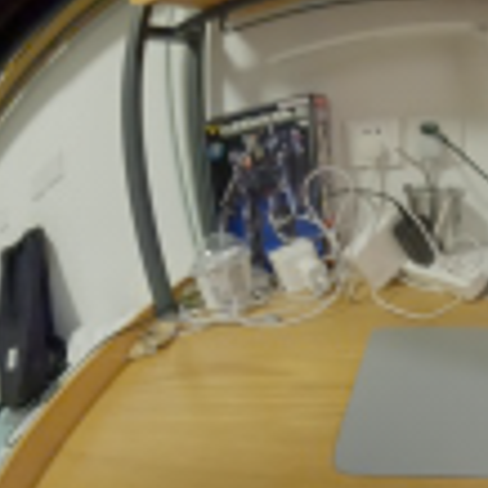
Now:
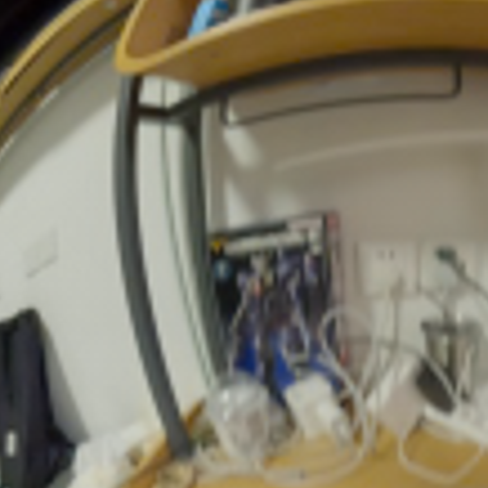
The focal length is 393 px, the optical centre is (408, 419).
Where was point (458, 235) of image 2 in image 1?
[442, 113]
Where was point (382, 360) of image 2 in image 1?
[368, 228]
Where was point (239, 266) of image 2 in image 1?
[231, 144]
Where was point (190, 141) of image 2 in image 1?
[192, 52]
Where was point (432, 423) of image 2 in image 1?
[412, 277]
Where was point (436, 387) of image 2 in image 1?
[414, 235]
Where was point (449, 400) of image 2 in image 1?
[428, 249]
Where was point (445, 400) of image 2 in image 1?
[424, 249]
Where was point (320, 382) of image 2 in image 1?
[304, 243]
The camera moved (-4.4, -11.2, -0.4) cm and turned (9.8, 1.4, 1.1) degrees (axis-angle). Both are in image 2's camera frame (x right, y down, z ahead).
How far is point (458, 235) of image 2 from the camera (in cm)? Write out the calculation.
In image 1: (442, 113)
Lens distortion: too large to triangulate
Depth ~ 53.8 cm
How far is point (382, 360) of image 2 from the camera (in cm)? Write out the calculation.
In image 1: (368, 228)
Lens distortion: too large to triangulate
Depth ~ 64.3 cm
